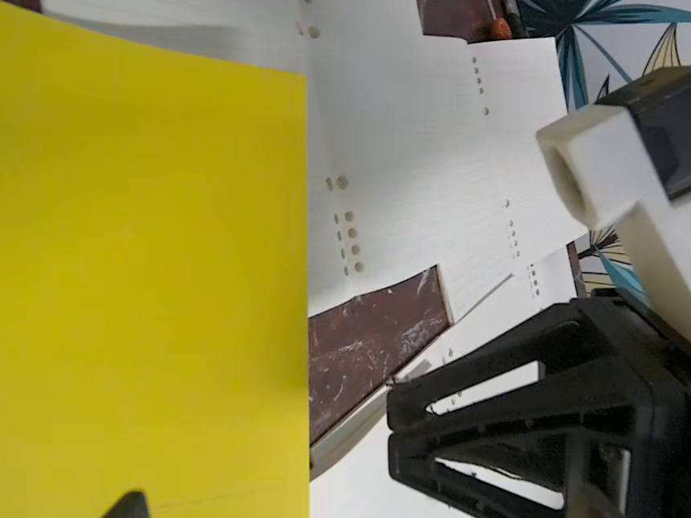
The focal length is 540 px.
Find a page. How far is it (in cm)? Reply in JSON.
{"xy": [517, 63], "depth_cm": 56.0}
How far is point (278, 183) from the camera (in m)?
0.241
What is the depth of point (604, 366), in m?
0.169
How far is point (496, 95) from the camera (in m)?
0.539
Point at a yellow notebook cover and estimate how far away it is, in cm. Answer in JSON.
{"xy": [47, 163], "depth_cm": 18.2}
